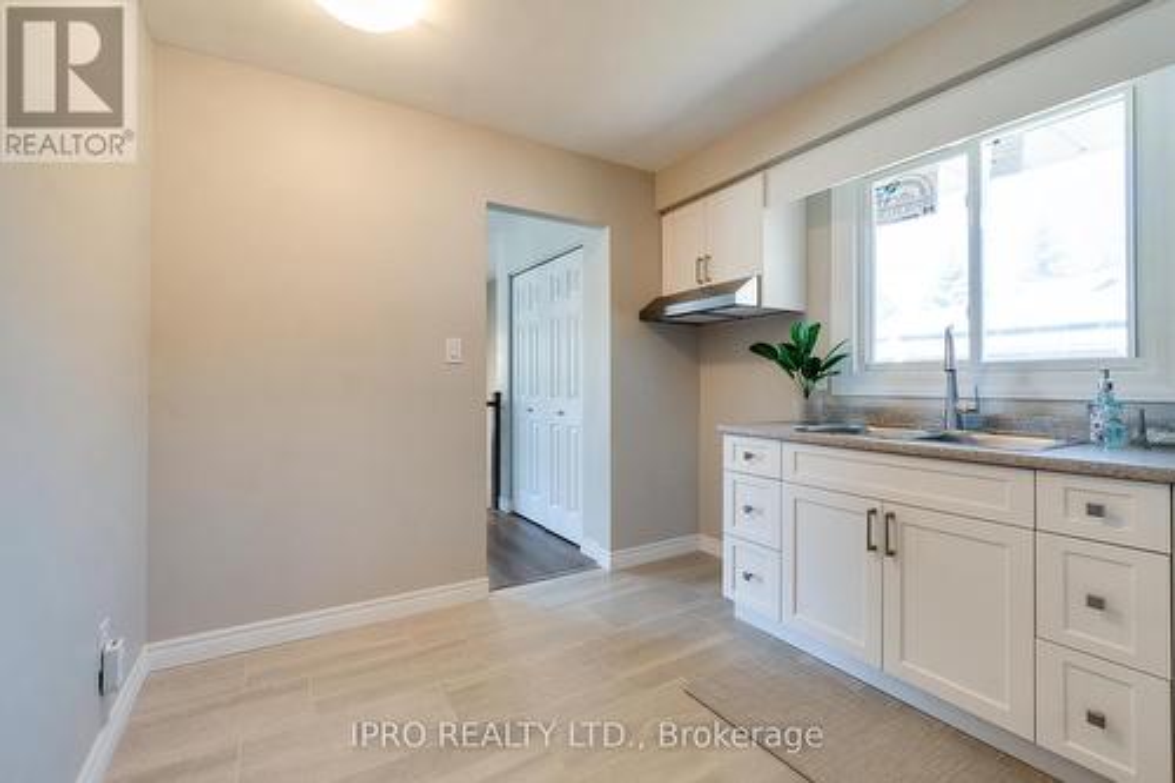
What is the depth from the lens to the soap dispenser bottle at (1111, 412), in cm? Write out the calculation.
Edge pixels: (1105, 368), (1110, 447)
Actual span parallel to the image plane ≈ 24.6 cm
Span in the image = sqrt((1110 - 1105)^2 + (447 - 368)^2) = 79 px
Focal length ≈ 520 px
Distance from the camera = focal length * actual span / span in the image = 520 * 24.6 / 79 = 161.9 cm
